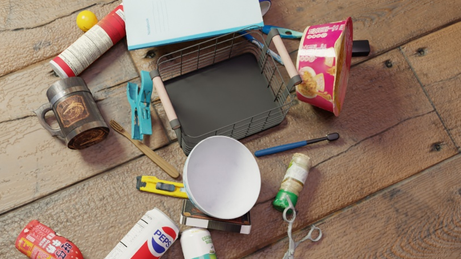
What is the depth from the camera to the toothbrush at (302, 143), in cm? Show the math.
Edges: (254, 155), (339, 135)
Physical size parallel to the image plane ≈ 16.6 cm
Apparent size = √((339 - 254)² + (155 - 135)²) = 87 px
Focal length ≈ 520 px
Distance from the camera = focal length × physical size / apparent size = 520 × 16.6 / 87 = 99.2 cm
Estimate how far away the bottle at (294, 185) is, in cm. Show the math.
Edges: (305, 154), (281, 211)
Physical size parallel to the image plane ≈ 11.4 cm
Apparent size = √((305 - 281)² + (211 - 154)²) = 62 px
Distance from the camera = focal length × physical size / apparent size = 520 × 11.4 / 62 = 95.6 cm
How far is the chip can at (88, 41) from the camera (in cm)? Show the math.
Edges: (56, 74), (124, 17)
Physical size parallel to the image plane ≈ 16.9 cm
Apparent size = √((124 - 56)² + (74 - 17)²) = 89 px
Distance from the camera = focal length × physical size / apparent size = 520 × 16.9 / 89 = 98.7 cm
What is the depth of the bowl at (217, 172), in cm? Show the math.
Edges: (221, 135), (221, 219)
Physical size parallel to the image plane ≈ 14.6 cm
Apparent size = 219 - 135 = 84 px
Distance from the camera = focal length × physical size / apparent size = 520 × 14.6 / 84 = 90.4 cm
